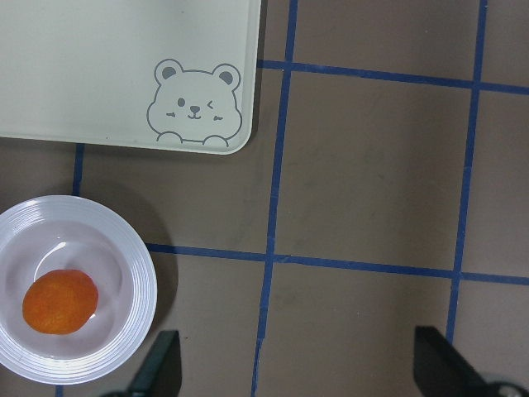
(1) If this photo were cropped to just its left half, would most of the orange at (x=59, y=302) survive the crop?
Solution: yes
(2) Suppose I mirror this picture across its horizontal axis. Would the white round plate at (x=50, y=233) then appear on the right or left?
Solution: left
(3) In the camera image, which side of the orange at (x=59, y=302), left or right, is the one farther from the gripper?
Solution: left
